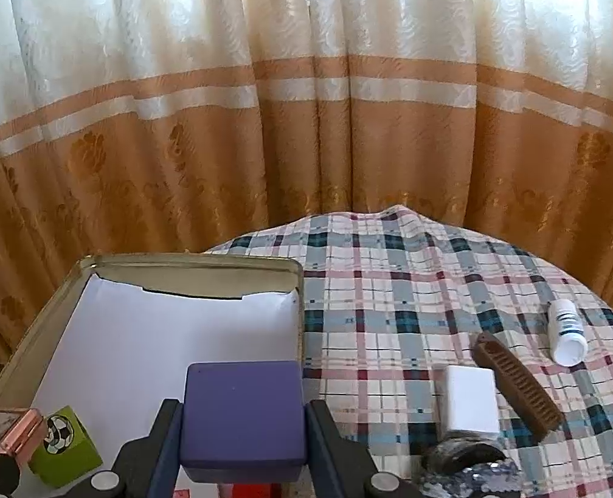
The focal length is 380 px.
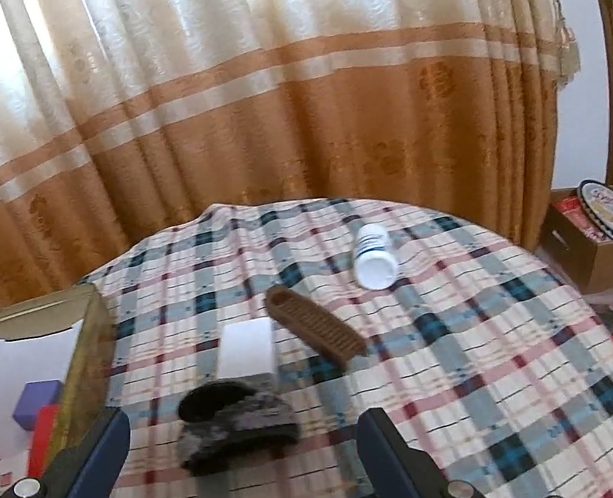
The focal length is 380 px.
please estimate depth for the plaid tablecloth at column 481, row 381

7.9 inches.

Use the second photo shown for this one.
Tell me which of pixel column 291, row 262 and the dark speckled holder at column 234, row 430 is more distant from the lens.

Pixel column 291, row 262.

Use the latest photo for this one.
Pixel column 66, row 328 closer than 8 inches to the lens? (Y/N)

N.

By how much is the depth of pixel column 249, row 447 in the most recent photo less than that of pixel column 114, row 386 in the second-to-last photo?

1.2 inches.

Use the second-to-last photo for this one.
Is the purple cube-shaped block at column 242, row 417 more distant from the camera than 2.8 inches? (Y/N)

Y.

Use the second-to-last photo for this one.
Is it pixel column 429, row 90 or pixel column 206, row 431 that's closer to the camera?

Pixel column 206, row 431.

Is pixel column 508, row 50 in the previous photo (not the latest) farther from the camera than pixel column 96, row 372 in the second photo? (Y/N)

Y.

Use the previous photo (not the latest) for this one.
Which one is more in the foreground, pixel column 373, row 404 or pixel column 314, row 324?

Pixel column 373, row 404.

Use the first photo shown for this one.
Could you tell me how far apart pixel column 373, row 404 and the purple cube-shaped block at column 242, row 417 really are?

6.2 inches.

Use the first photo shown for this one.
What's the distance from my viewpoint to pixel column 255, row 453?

3.8 inches.

